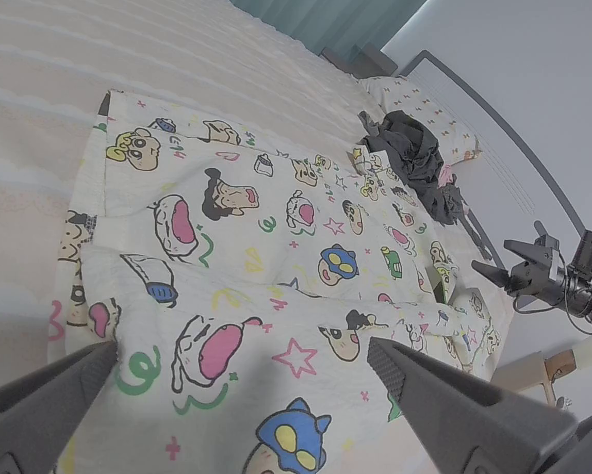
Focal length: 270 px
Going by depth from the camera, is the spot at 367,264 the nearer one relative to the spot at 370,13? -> yes
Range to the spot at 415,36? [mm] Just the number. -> 1489
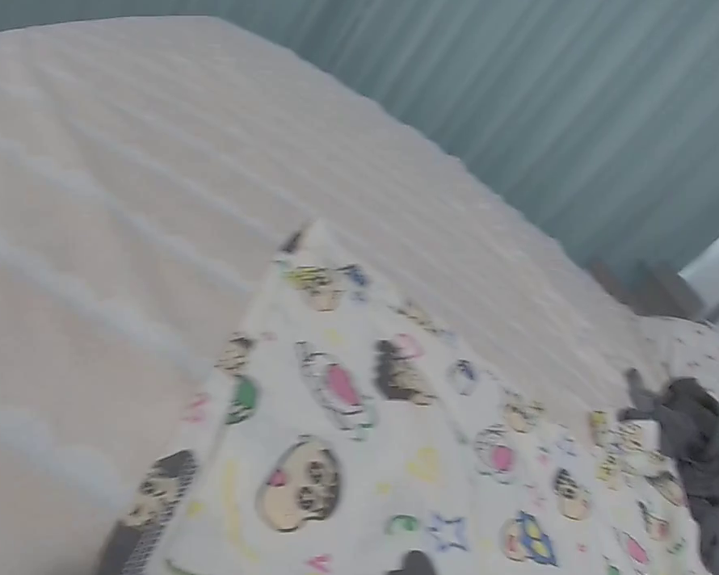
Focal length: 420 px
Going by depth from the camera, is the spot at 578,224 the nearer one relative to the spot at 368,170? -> no
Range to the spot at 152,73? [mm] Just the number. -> 448
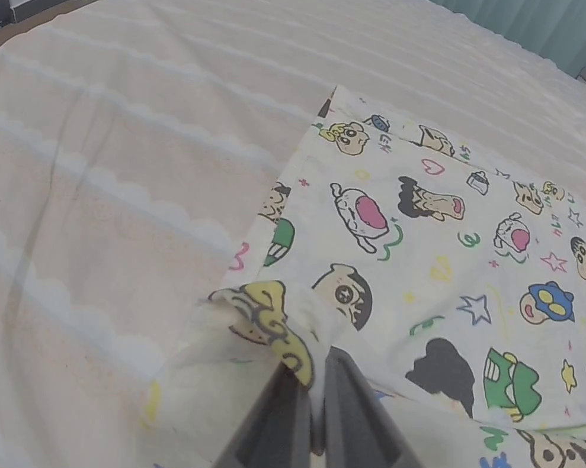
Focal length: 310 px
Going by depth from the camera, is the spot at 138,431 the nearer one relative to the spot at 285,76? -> yes
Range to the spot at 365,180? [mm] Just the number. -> 227
